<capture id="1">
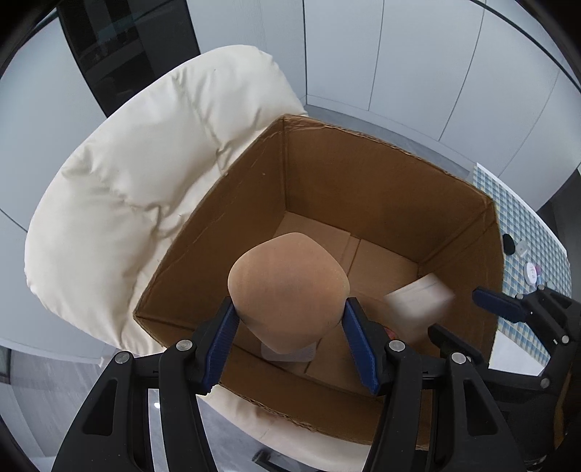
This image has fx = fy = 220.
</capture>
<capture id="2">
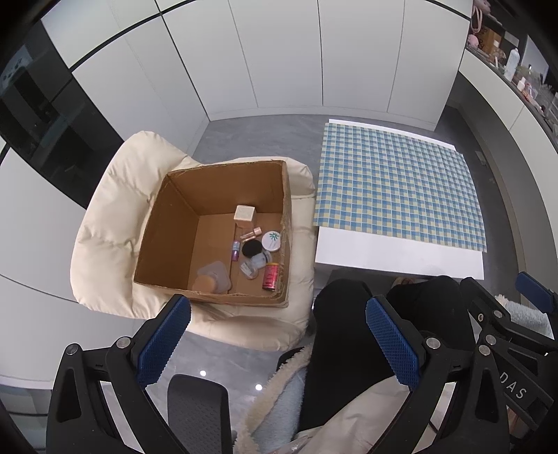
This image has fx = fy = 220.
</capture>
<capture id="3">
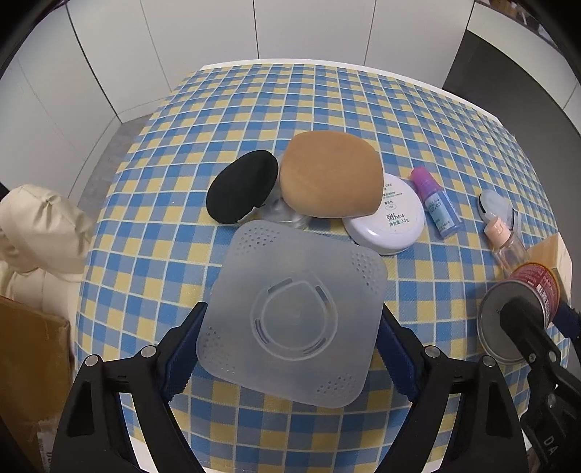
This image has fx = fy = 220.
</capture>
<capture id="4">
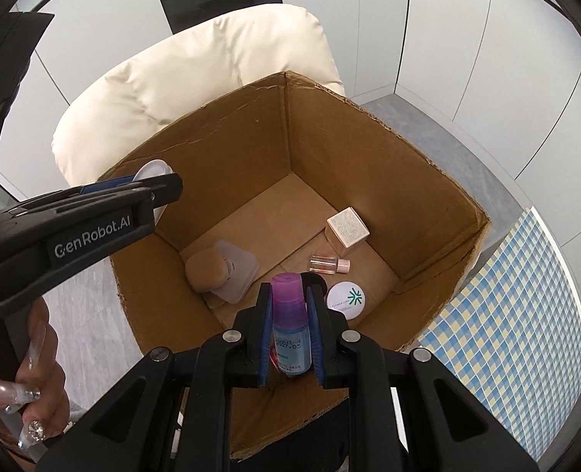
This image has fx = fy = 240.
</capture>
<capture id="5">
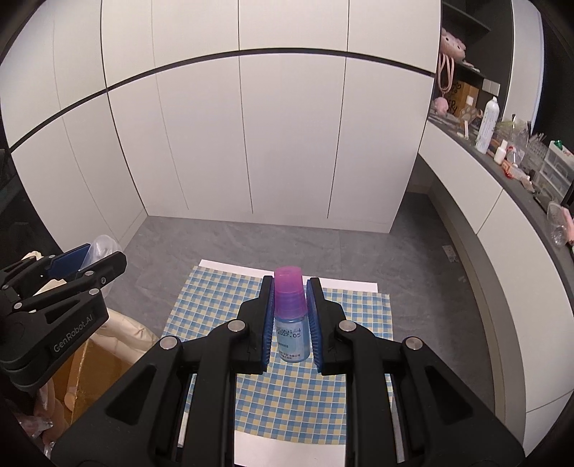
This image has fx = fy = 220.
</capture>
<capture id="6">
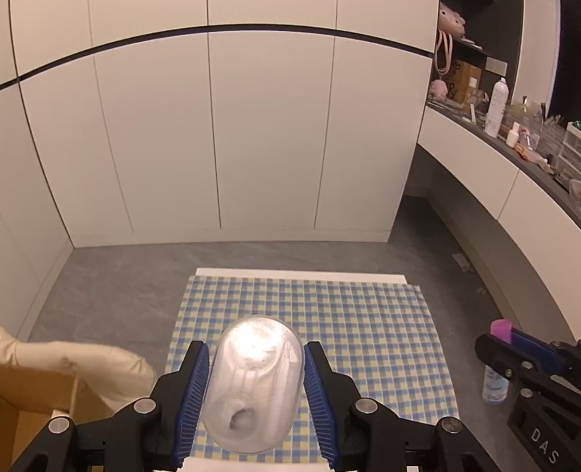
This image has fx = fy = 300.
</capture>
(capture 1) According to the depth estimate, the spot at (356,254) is 388mm from the camera.
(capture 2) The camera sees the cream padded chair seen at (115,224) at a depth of 426mm.
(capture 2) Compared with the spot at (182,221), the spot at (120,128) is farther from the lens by 146mm.
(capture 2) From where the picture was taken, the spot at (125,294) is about 398mm away.
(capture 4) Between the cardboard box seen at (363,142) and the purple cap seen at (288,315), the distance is 209mm.
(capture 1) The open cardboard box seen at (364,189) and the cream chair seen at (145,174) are 294mm apart.
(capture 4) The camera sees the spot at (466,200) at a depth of 165mm.
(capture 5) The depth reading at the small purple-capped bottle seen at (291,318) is 106mm.
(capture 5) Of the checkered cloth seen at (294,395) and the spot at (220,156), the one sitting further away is the spot at (220,156).
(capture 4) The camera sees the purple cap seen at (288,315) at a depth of 104mm.
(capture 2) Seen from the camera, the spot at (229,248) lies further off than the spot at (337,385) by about 283mm.
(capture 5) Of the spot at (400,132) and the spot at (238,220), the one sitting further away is the spot at (238,220).
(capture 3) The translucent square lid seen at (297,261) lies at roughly 105mm from the camera.
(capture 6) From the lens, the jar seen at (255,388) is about 93mm away.
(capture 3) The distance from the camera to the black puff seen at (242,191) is 124mm.
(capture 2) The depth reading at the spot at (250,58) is 974mm.
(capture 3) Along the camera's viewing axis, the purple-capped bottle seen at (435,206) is 134mm out.
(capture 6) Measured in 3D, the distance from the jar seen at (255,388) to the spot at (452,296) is 1517mm.
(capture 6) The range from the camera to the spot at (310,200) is 1402mm.
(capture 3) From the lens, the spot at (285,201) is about 133mm away.
